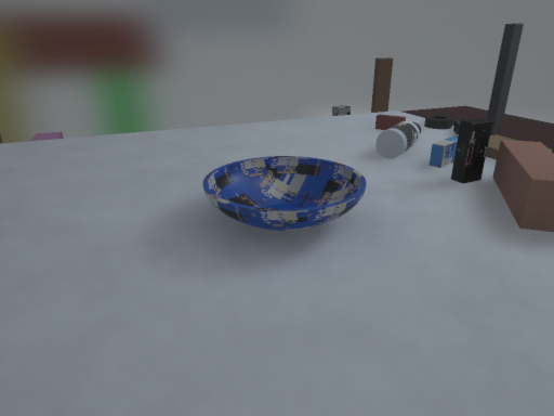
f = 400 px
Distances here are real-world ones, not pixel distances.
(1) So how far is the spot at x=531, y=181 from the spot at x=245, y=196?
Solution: about 11.5 in
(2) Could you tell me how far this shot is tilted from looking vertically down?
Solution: about 67°
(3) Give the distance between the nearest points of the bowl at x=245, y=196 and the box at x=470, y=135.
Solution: about 6.8 in
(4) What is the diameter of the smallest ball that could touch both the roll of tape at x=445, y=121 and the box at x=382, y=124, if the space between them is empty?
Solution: about 2.5 in
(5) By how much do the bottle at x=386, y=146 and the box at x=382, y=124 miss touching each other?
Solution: about 3.1 in
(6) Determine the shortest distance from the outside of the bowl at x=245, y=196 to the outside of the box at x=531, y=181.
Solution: about 6.1 in
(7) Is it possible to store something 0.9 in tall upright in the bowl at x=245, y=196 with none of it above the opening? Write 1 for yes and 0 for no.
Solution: 1
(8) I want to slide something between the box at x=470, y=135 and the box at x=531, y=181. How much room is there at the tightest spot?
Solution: about 0.7 in
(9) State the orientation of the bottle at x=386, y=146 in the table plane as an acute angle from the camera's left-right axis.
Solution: about 56°
